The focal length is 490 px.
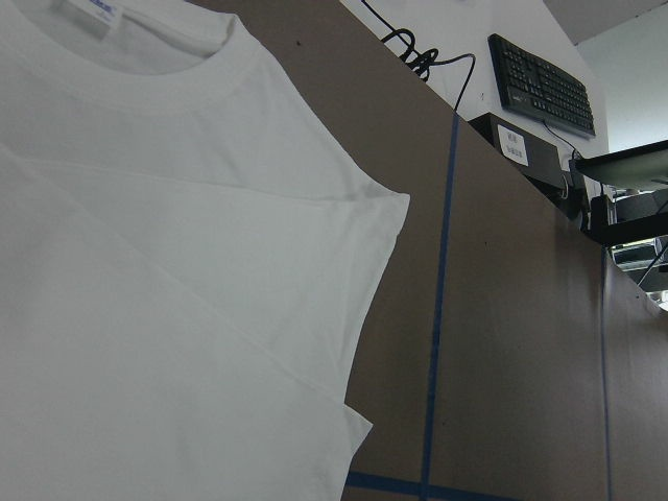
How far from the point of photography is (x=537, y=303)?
0.61m

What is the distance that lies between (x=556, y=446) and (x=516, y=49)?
2.378 ft

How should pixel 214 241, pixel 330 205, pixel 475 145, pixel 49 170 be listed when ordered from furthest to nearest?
pixel 475 145 > pixel 330 205 > pixel 214 241 > pixel 49 170

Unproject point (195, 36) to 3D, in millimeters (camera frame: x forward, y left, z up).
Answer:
(333, 95, 149)

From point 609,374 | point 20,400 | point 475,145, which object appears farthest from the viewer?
point 609,374

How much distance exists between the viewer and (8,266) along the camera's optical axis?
232 mm

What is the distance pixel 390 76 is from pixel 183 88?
0.24 m

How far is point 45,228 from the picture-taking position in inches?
9.70

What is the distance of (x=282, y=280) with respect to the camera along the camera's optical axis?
0.34 m

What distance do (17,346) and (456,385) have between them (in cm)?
36.2

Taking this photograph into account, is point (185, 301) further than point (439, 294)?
No

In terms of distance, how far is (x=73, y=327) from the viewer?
0.807ft

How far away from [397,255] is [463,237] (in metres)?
0.12

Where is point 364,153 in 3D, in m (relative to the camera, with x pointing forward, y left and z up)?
(0.434, -0.027, 0.089)

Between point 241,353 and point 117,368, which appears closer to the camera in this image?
point 117,368

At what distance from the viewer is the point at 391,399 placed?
0.40m

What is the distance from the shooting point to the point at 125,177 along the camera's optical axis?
11.03 inches

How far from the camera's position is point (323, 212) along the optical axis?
1.250 ft

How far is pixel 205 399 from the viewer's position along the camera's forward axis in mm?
285

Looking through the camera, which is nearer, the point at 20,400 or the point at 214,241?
the point at 20,400

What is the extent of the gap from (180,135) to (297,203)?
0.320 ft

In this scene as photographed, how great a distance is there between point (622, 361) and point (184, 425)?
29.27 inches

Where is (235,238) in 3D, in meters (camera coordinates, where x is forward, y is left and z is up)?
(0.322, 0.066, 0.010)
